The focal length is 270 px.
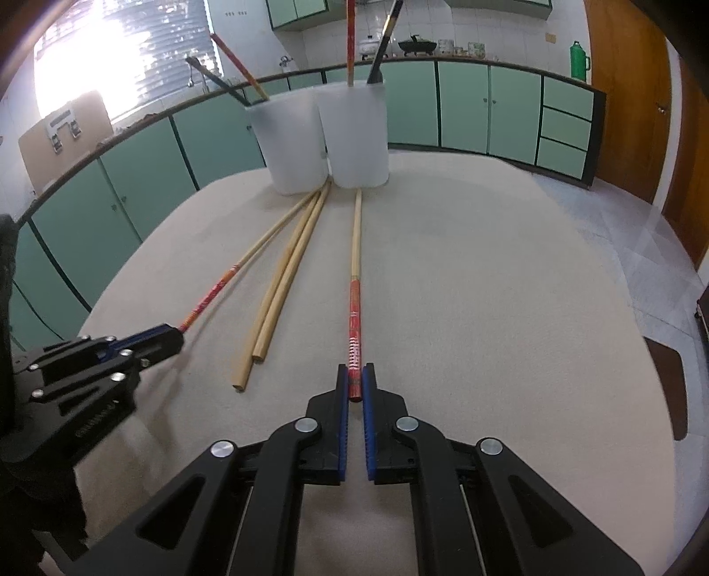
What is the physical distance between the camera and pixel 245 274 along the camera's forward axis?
21.4cm

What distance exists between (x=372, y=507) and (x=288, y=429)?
0.06m

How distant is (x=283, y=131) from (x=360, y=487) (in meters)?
0.31

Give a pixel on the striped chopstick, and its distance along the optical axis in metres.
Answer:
(355, 306), 0.165 metres

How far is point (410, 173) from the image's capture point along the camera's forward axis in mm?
307

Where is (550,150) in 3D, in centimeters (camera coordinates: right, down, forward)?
(133.7, -102.7, 127.9)

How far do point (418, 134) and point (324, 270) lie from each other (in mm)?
2061

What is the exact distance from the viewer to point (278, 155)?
264 millimetres

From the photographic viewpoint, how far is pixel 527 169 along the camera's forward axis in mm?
1480

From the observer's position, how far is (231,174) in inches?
54.08

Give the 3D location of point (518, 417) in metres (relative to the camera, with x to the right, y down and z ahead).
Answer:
(0.081, 0.057, 0.108)

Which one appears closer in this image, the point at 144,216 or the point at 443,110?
the point at 144,216

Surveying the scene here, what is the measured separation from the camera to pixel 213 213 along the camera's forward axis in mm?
320

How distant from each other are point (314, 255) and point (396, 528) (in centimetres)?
19.2

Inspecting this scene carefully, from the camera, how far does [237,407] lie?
0.13 metres

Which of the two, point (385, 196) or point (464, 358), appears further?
point (385, 196)

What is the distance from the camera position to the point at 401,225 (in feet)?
0.75

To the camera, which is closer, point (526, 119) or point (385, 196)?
point (385, 196)
